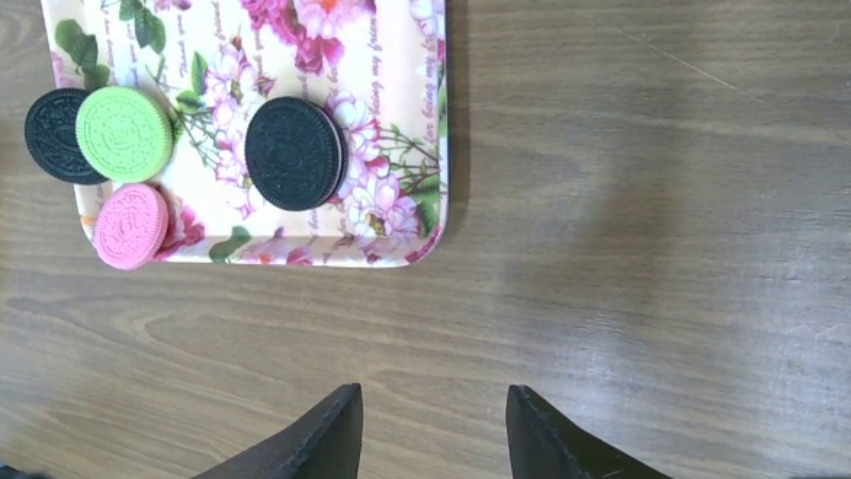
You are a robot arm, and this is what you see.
tool tip to the pink round cookie at <129, 232> along axis: 13 cm.
side shift to align with the pink round cookie at <129, 232>: Left: 15 cm.
the black round cookie at <53, 145> sideways correction: Left: 19 cm.
the green round cookie at <124, 131> from gripper fingertips: 22 cm.
